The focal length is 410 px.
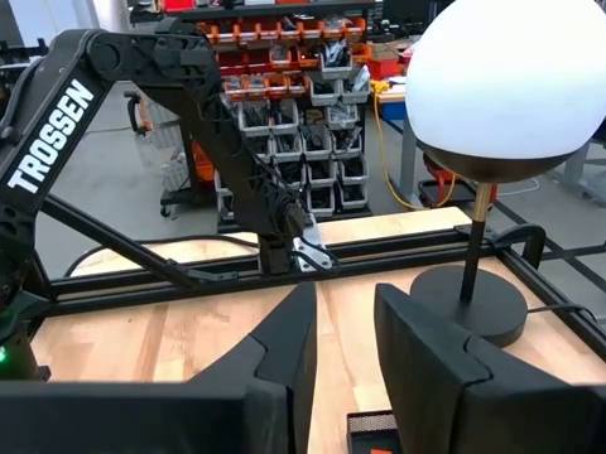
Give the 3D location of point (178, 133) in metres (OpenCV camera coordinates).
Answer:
(-0.764, -0.577, 2.488)

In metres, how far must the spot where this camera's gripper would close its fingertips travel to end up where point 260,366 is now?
0.051

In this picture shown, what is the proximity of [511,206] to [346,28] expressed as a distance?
1.522 meters

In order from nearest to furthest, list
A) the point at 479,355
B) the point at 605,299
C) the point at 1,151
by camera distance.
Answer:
the point at 479,355
the point at 1,151
the point at 605,299

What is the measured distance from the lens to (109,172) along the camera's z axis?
339.8cm

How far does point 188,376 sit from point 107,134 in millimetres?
4595

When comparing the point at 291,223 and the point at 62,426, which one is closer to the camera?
the point at 62,426

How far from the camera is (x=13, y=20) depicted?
4662 mm

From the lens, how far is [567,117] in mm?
356

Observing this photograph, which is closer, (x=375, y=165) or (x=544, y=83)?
(x=544, y=83)

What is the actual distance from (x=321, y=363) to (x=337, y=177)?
1842mm

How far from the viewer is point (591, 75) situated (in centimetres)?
35.0

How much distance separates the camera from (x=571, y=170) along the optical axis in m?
2.741

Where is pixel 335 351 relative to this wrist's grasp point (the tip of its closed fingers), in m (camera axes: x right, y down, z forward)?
(0.029, 0.137, 0.397)

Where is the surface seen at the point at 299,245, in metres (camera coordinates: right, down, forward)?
(-0.005, 0.030, 0.651)

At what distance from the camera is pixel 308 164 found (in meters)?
2.244

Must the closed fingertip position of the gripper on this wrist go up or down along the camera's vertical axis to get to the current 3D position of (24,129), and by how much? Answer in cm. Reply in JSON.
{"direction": "up", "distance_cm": 8.6}

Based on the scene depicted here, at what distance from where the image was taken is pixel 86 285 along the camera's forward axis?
0.629 m

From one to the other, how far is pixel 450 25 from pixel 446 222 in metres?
0.439

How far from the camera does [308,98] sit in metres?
2.097

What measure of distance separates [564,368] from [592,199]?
264.9 centimetres

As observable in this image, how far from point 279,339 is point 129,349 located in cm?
52.9

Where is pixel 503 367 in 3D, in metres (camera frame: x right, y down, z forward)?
(0.030, 0.021, 0.061)

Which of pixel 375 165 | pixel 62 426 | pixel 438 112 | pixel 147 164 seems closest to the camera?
pixel 62 426

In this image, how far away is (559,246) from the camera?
2.133m

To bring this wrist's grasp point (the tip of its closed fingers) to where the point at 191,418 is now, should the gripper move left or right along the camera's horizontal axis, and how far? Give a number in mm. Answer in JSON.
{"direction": "left", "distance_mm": 20}
